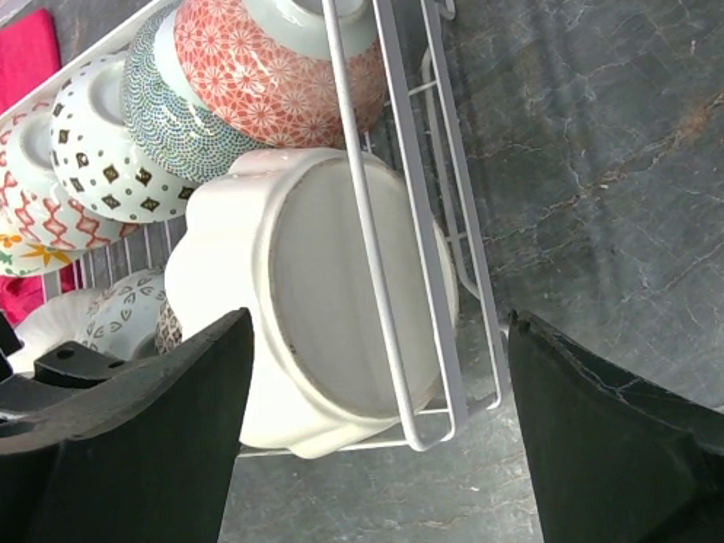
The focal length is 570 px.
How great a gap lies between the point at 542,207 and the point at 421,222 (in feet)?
0.35

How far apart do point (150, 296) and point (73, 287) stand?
0.842 ft

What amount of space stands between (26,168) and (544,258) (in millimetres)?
329

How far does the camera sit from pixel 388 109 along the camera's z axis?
0.37m

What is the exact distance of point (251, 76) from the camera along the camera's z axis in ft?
0.84

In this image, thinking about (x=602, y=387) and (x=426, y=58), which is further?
(x=426, y=58)

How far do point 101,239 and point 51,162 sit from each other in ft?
0.20

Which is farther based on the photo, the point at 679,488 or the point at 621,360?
the point at 621,360

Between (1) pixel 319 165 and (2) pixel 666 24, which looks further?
(2) pixel 666 24

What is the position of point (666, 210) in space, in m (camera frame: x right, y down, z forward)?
(0.155, -0.031, 0.280)

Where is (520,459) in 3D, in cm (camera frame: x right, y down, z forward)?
(9.2, 10.9, 32.6)

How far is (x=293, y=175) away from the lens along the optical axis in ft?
0.74

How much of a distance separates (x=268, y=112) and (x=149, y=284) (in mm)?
136

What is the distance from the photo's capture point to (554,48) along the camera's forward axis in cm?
31.0

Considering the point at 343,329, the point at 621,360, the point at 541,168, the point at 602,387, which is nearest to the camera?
the point at 602,387

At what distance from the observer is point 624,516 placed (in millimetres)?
77

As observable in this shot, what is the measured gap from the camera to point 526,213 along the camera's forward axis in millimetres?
321

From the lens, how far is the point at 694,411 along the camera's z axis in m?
0.08

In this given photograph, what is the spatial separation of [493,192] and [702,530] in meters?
0.29

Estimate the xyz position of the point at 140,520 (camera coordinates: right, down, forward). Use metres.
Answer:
(-0.031, 0.035, 0.082)

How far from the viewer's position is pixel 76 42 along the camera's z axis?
1.872 feet

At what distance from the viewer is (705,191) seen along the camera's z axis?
0.887 ft

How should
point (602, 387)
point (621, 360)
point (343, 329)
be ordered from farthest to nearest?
point (621, 360), point (343, 329), point (602, 387)
